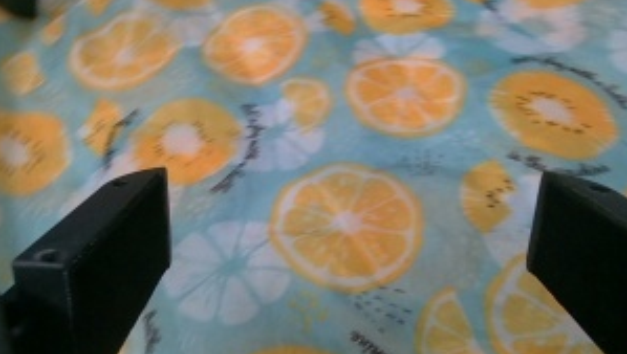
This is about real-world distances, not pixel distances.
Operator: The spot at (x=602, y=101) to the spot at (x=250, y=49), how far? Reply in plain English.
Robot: roughly 15.3 centimeters
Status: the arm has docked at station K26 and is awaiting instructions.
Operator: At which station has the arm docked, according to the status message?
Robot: The arm has docked at station K26.
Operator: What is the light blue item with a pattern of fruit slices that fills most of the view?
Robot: It is a printed cloth.
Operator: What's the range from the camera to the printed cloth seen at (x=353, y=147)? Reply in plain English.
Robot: Maybe 18.2 centimeters.
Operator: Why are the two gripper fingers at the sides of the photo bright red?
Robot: They are black, not red.
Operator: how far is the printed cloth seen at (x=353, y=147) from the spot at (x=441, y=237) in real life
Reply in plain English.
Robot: roughly 5.0 centimeters
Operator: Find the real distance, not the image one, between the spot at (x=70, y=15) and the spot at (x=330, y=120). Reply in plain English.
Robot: Somewhere around 16.0 centimeters.
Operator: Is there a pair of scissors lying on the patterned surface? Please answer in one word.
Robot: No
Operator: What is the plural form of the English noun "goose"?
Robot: The plural form of "goose" is "geese".
